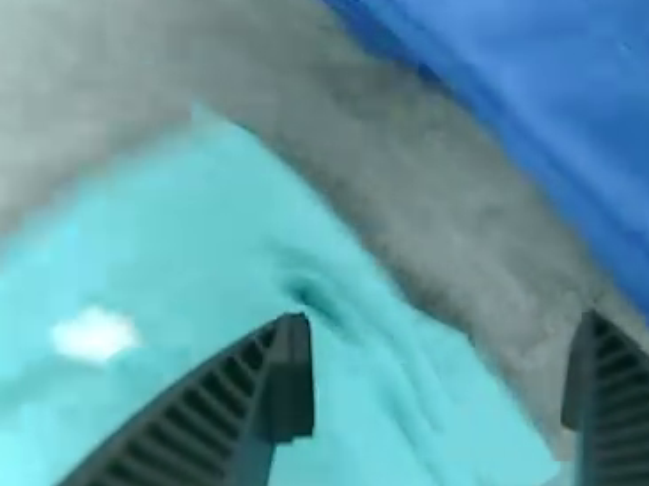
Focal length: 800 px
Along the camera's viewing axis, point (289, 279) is 20.9 centimeters out.
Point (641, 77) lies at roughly 21.2 centimeters from the camera.
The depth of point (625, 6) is 21.4 centimeters.
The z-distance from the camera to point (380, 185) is 23.2 centimeters.
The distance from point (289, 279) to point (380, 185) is 4.3 centimeters.
